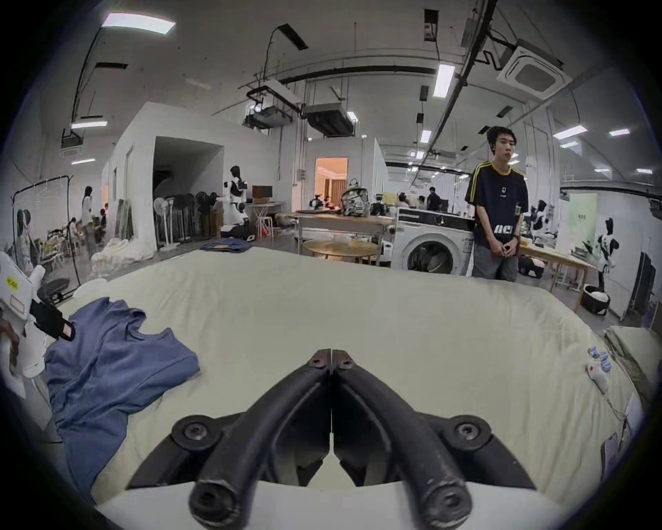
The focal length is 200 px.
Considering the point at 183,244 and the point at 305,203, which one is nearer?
the point at 183,244

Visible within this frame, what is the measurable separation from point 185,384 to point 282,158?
21.598 ft

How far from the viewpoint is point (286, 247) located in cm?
361.5

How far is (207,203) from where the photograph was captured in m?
3.79

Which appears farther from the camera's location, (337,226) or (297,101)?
(297,101)

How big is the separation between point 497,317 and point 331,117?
5.66 metres

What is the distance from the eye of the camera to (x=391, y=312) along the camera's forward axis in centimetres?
52.0

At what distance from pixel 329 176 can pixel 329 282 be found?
6526mm

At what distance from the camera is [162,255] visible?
273.1 centimetres

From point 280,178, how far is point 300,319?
6228 millimetres

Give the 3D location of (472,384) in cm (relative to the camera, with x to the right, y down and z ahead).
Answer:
(26.6, 22.4, 26.0)

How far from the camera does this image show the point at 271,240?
4.07 metres

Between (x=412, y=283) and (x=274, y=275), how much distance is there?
0.53 meters

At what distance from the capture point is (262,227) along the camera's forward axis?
13.996 ft

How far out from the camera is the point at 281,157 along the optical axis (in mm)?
5569

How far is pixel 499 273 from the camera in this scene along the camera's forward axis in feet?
3.23

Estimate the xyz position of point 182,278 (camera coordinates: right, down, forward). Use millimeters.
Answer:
(-545, 51, 588)

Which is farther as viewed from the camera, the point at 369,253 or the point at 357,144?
the point at 357,144

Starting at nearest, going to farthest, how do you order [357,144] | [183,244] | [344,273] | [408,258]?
1. [344,273]
2. [408,258]
3. [183,244]
4. [357,144]

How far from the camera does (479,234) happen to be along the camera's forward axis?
1.05 metres

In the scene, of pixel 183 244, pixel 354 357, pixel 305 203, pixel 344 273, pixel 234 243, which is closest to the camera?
pixel 354 357

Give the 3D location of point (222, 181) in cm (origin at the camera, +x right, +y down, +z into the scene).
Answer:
(-270.4, -208.7, 415.0)

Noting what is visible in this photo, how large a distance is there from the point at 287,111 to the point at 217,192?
3331 millimetres
